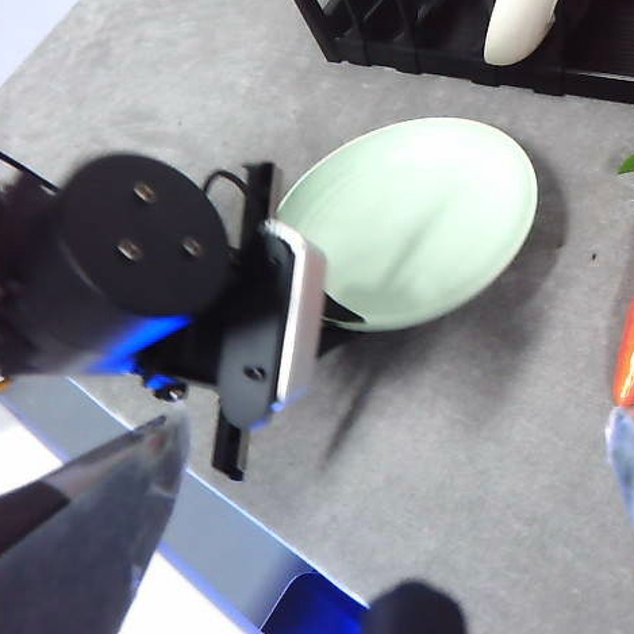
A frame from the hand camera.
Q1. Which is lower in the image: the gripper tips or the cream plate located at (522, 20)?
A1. the gripper tips

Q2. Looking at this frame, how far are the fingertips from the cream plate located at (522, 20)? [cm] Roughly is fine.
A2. 34 centimeters

